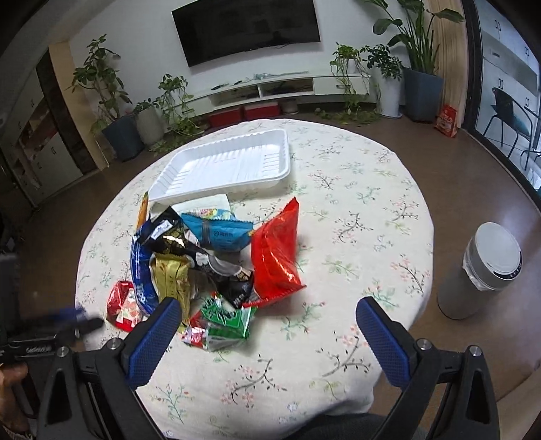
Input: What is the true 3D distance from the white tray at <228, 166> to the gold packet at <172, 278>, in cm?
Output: Around 27.8 cm.
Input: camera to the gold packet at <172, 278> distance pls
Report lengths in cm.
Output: Estimated at 18.2 cm.
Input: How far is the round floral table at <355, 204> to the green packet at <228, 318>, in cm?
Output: I'd say 21.5 cm.
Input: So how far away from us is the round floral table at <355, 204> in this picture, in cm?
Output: Depth: 27.8 cm.
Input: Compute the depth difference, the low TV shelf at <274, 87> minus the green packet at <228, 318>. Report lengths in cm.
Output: 160.3 cm farther.
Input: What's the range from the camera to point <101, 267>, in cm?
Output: About 28.1 cm from the camera.
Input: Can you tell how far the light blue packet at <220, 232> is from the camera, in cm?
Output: Roughly 20.8 cm.
